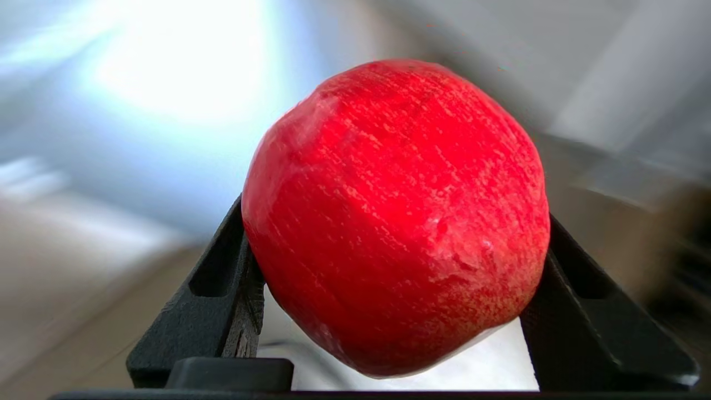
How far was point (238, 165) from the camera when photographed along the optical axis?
83.4cm

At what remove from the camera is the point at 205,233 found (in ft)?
3.128
